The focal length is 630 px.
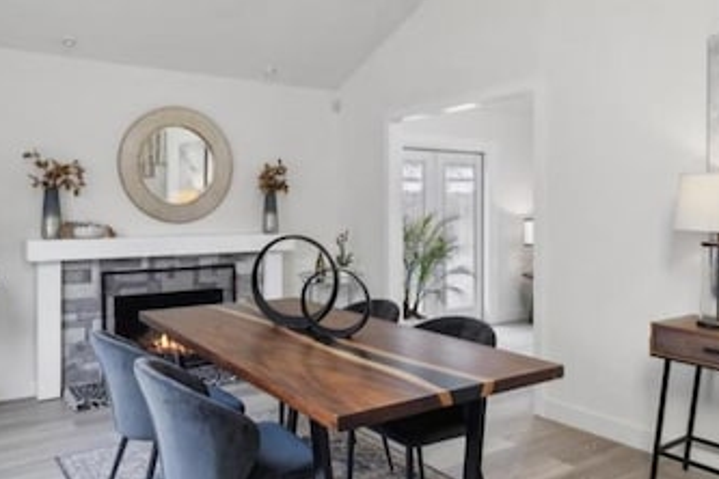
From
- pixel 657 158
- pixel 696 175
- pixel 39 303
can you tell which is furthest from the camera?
pixel 39 303

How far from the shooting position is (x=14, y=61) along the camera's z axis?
13.5 feet

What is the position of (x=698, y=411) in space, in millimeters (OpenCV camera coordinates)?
(1690, 853, 3240)

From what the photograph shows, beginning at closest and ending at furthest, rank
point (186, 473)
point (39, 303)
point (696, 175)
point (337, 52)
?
point (186, 473) → point (696, 175) → point (39, 303) → point (337, 52)

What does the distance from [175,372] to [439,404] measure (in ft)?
2.99

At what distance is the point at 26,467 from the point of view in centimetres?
309

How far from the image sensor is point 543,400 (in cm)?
395

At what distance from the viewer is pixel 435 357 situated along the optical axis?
7.53ft

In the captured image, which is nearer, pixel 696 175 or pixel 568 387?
pixel 696 175

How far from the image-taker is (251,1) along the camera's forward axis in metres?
4.19

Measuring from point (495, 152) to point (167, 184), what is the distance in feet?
11.9

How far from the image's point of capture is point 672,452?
10.9 feet

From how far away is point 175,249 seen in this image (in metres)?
4.57

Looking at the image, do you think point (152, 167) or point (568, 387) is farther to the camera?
point (152, 167)

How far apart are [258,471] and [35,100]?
3.37 m

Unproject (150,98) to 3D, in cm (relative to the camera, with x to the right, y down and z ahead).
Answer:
(-160, -108, 468)

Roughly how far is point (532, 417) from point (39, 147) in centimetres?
370

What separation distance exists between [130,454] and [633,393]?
8.85 feet

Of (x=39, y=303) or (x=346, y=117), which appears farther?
(x=346, y=117)

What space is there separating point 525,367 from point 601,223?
1763mm

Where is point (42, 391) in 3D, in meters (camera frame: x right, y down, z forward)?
(-2.11, 1.00, 4.12)

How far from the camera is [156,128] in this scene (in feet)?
15.4

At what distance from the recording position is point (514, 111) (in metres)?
6.92
